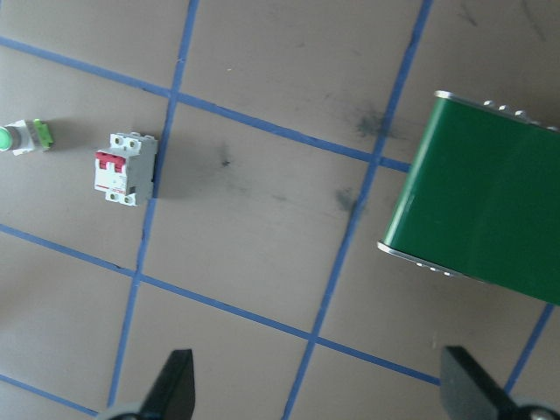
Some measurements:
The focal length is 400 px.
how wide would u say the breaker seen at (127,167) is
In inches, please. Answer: About 2.7 inches.
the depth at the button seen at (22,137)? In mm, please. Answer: About 468 millimetres.
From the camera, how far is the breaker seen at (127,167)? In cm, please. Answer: About 43.2 centimetres.
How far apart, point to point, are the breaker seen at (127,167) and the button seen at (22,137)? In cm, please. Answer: About 14.6 centimetres.
